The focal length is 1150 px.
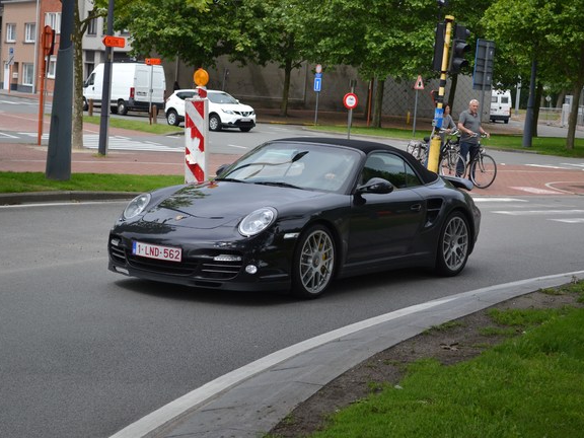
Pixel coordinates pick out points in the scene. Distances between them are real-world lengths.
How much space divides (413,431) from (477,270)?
24.6 feet

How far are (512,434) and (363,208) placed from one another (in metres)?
5.32

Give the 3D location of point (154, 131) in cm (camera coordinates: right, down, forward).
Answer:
(-508, -324, 4253)

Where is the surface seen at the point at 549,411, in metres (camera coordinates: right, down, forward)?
(1.21, 0.90, 5.42)

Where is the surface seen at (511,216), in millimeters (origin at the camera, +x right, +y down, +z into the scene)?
(3641, -42, 19120)

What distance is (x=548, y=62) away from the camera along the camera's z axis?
46.7 meters

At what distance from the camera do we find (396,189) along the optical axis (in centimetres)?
1084

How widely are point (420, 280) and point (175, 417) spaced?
20.5 ft

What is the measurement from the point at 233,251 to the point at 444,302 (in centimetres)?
189

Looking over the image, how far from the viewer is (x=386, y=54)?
5850 centimetres

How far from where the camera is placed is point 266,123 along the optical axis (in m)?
61.1

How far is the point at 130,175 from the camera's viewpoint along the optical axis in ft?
67.6

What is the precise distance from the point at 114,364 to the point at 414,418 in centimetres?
231

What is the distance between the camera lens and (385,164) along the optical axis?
10.8m

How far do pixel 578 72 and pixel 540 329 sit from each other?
131 ft

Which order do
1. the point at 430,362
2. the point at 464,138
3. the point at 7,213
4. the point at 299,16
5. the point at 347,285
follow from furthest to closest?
1. the point at 299,16
2. the point at 464,138
3. the point at 7,213
4. the point at 347,285
5. the point at 430,362

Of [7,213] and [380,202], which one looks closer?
[380,202]

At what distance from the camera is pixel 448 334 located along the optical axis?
25.5 feet

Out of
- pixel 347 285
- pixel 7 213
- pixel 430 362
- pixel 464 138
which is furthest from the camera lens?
pixel 464 138

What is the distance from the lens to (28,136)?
33759 mm

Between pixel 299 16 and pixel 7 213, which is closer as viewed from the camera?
pixel 7 213

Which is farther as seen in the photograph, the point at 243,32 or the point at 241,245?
the point at 243,32

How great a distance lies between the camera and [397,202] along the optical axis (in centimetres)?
1066
